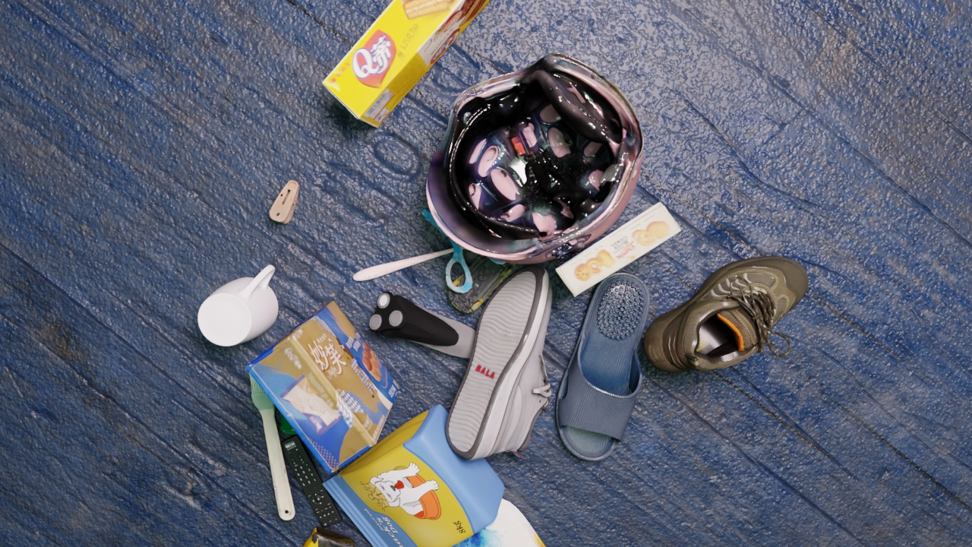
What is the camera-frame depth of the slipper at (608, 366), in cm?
91.4
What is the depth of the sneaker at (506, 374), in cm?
91.4
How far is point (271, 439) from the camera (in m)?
0.96
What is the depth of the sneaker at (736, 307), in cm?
85.4
